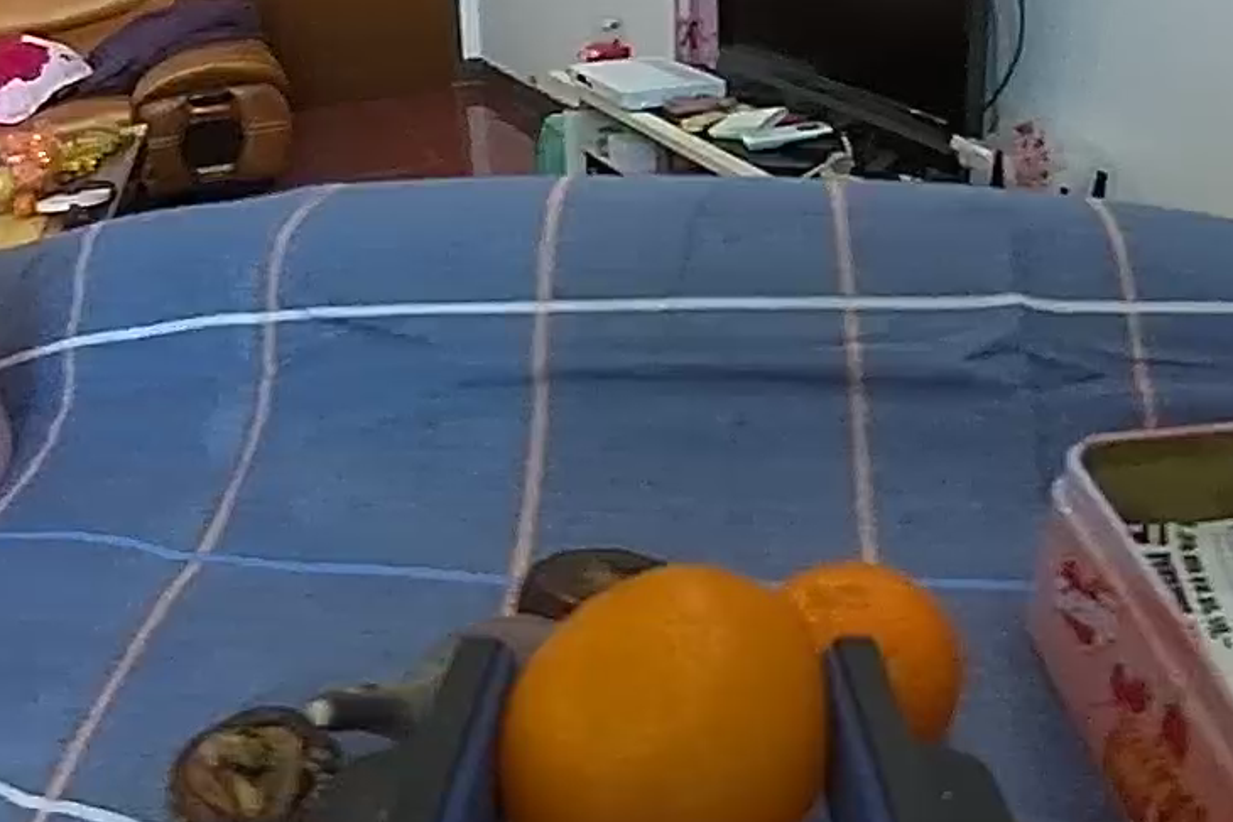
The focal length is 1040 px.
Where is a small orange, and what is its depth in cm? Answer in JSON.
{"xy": [877, 605], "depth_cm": 19.7}
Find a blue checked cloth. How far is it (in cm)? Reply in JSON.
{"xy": [276, 475], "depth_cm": 28.9}
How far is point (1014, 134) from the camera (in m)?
1.562
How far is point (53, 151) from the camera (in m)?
1.681
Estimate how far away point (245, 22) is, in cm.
316.6
